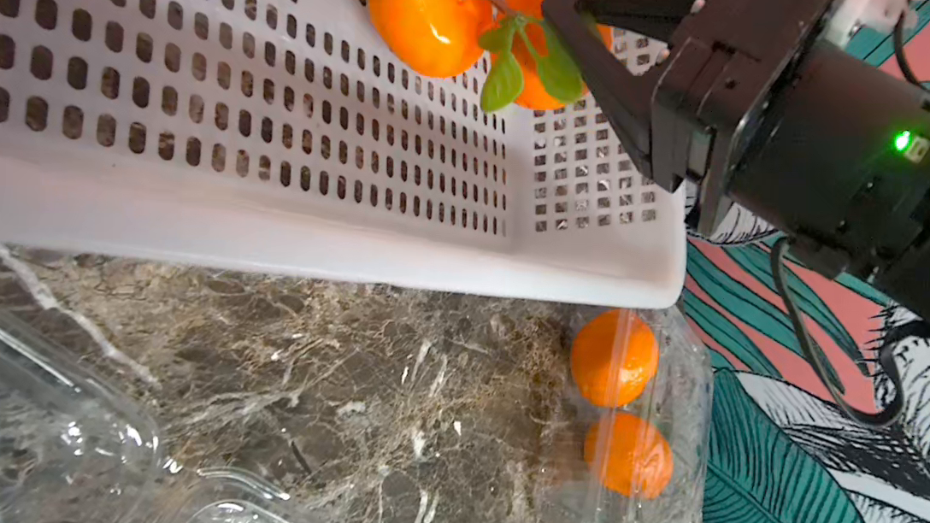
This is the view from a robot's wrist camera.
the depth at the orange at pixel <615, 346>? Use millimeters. Roughly 372 millimeters from the viewpoint.
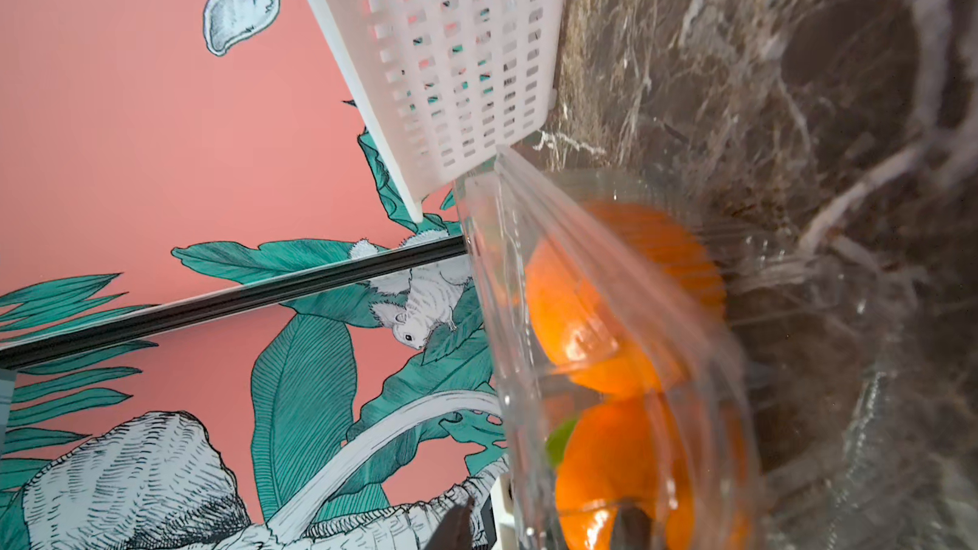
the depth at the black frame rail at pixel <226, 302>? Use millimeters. Roughly 802 millimeters from the viewpoint.
